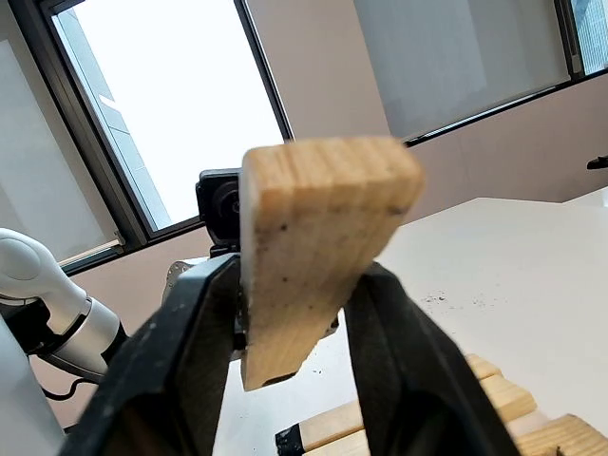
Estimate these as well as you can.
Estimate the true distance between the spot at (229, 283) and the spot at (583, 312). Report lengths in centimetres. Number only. 42.7
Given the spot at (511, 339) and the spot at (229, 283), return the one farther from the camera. spot at (511, 339)
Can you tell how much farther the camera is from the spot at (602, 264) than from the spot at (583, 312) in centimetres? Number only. 6.2
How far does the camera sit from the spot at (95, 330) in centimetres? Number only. 33.1
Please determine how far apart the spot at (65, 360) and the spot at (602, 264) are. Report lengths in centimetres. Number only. 68.2
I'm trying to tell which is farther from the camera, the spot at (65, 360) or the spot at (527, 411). spot at (65, 360)
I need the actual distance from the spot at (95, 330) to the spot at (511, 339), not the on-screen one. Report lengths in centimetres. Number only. 47.7
